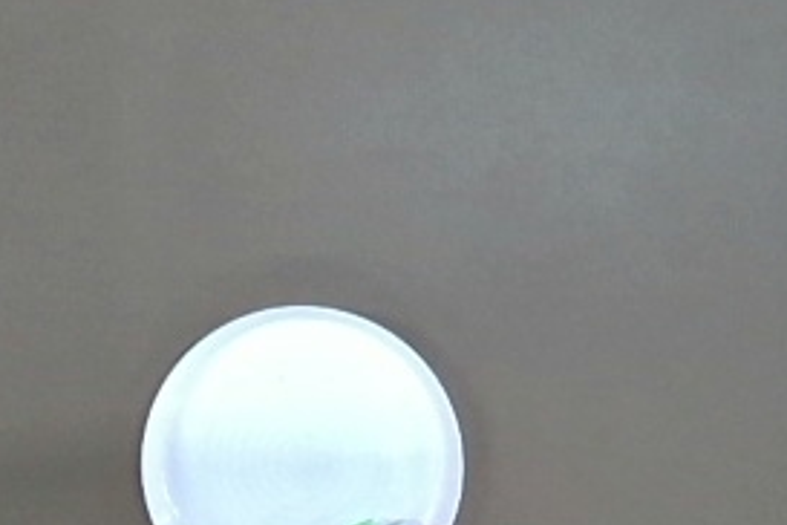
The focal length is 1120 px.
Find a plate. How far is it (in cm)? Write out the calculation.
Pixel: (304, 422)
Edge pixels: (142, 465), (462, 465)
Span in pixels = 462 - 142 = 320 px
True span ≈ 18.5 cm
Distance from the camera = focal length × true span / span in pixels = 1120 × 18.5 / 320 = 64.8 cm
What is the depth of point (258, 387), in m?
0.65
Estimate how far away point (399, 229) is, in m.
0.65
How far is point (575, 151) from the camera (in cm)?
64.3
